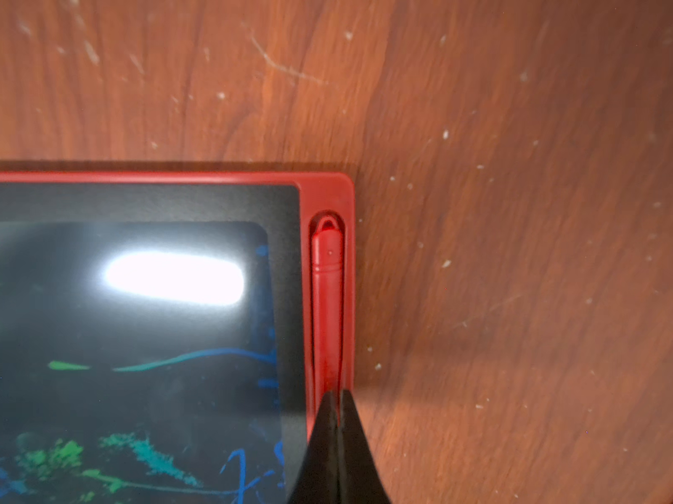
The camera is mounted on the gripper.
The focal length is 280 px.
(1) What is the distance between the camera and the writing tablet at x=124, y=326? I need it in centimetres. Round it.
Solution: 9 centimetres
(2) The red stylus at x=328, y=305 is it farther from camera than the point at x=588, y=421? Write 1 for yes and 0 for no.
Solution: 0
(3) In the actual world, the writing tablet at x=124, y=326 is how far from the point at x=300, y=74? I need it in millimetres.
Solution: 85 millimetres
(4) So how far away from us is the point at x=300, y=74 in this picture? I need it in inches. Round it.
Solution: 3 inches
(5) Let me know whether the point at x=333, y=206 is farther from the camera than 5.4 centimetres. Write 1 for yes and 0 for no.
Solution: 1
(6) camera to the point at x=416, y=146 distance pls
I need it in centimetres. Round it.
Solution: 8 centimetres
